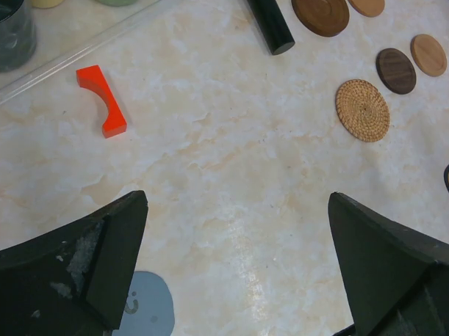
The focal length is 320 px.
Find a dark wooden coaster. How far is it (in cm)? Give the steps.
Pixel: (395, 67)
Endpoints: (383, 50), (409, 91)
Span in the image = √((409 - 383)² + (91 - 50)²) = 49 px
True span ≈ 8.8 cm
Distance = focal length · true span / span in the image = 320 · 8.8 / 49 = 57.5 cm
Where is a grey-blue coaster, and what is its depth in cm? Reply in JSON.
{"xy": [148, 320], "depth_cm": 32.5}
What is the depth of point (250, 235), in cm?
39.1
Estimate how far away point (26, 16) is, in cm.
29.4
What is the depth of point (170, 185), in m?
0.370
